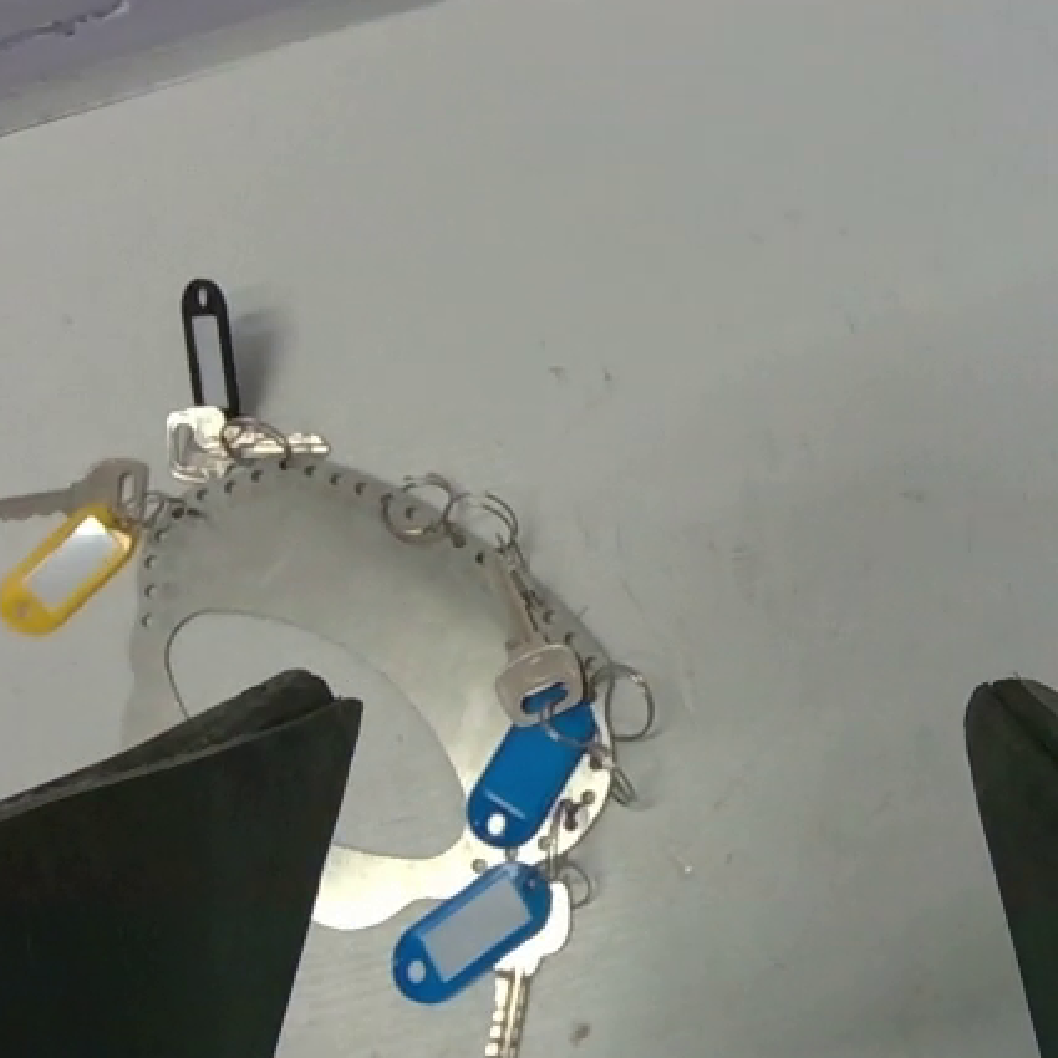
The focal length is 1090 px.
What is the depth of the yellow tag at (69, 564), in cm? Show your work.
Actual size ≈ 4.8 cm
Opposite edges: (8, 626), (116, 518)
Apparent size = √((116 - 8)² + (626 - 518)²) = 153 px
Distance from the camera = focal length × actual size / apparent size = 1090 × 4.8 / 153 = 34.2 cm
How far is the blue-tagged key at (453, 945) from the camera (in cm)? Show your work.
Actual size ≈ 5.0 cm
Opposite edges: (397, 987), (544, 880)
Apparent size = √((544 - 397)² + (987 - 880)²) = 182 px
Distance from the camera = focal length × actual size / apparent size = 1090 × 5.0 / 182 = 29.9 cm
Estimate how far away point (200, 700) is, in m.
0.332
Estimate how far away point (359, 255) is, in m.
0.377
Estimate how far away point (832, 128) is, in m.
0.371
